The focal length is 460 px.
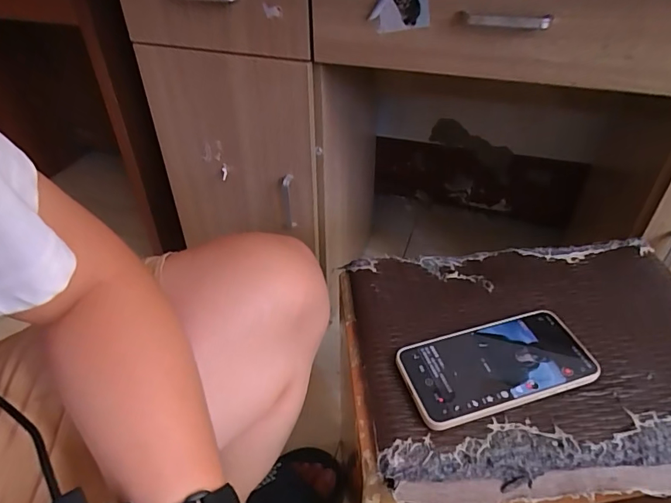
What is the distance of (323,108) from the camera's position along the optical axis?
29.33 inches

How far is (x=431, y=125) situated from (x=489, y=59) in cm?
69.5

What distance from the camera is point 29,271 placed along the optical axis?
0.696 ft

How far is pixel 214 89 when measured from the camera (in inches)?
28.60

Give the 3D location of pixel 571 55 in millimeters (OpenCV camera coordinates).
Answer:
(280, -232, 546)

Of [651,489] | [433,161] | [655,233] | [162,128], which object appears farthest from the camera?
[433,161]

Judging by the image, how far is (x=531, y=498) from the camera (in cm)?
36.2

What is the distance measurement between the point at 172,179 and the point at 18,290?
70.3 centimetres

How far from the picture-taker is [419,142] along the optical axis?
1.33 metres

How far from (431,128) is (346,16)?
74.3 cm

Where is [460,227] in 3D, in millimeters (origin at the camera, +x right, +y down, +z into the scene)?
(384, -75, 1410)

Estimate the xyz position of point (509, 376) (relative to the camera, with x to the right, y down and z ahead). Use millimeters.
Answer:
(150, 108, 396)

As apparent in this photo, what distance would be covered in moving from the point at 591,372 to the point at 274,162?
1.789ft

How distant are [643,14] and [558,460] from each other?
0.47m

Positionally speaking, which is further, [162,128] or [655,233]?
[162,128]

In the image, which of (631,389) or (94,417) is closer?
(94,417)

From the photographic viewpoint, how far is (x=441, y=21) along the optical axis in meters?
0.57

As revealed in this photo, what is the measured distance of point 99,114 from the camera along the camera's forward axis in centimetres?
130.9

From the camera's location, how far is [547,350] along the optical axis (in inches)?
16.51

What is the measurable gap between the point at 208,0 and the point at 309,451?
0.71 meters

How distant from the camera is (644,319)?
1.473 feet

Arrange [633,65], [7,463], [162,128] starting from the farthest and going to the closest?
[162,128], [633,65], [7,463]

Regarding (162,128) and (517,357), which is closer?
(517,357)
